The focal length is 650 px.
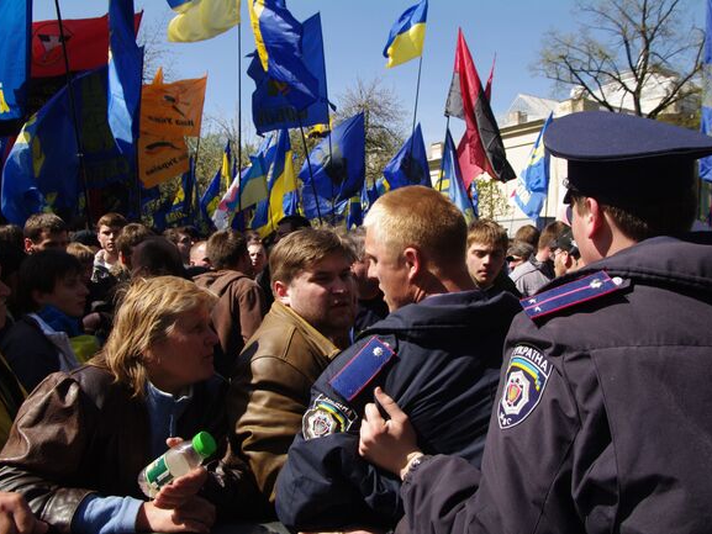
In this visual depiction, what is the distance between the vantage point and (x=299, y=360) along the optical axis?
232 cm

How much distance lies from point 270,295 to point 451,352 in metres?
3.69

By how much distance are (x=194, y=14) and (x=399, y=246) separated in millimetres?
8142

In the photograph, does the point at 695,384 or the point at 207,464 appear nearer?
the point at 695,384

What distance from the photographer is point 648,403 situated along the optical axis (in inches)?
48.8

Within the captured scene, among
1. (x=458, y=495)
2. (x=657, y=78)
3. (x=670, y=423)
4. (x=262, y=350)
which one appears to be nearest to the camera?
(x=670, y=423)

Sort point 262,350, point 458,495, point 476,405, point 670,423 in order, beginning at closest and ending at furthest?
point 670,423 → point 458,495 → point 476,405 → point 262,350

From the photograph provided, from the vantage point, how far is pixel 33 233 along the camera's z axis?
588 cm

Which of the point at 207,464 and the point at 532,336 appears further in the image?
the point at 207,464

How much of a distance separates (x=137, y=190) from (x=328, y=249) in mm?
6230

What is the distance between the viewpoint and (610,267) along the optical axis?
1.43 meters

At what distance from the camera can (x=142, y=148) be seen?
10313 mm

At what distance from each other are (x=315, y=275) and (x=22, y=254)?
8.31 ft

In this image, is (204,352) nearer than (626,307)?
No

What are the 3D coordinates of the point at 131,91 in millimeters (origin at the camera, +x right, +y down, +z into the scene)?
(-2718, -2122, 7914)

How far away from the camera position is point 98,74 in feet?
29.8

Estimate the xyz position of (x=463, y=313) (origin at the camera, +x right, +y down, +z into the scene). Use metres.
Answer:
(0.32, 0.14, 1.95)

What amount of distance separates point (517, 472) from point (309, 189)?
11706mm

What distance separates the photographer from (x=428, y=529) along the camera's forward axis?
5.17 ft

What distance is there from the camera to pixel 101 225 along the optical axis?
6.72 meters

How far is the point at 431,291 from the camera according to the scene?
2191 millimetres

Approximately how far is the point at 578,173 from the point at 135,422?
1705 mm

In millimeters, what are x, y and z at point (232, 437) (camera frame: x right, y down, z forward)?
(-454, 626, 2397)
